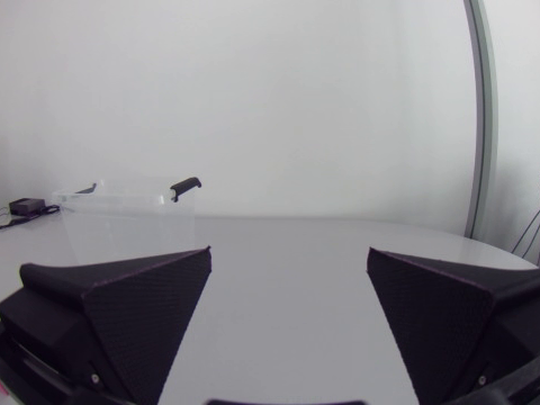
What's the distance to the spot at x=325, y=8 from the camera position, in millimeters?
Roughly 639 mm from the viewpoint.

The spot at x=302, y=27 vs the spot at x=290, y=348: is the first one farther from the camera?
yep

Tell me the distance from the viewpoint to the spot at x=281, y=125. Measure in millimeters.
Its depth is about 750 mm.

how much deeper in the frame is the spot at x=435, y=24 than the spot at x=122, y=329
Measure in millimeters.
It's 556 mm deeper.

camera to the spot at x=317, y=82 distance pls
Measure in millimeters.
Its depth is about 709 mm.

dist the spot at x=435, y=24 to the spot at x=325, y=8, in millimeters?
I'd say 419 mm.

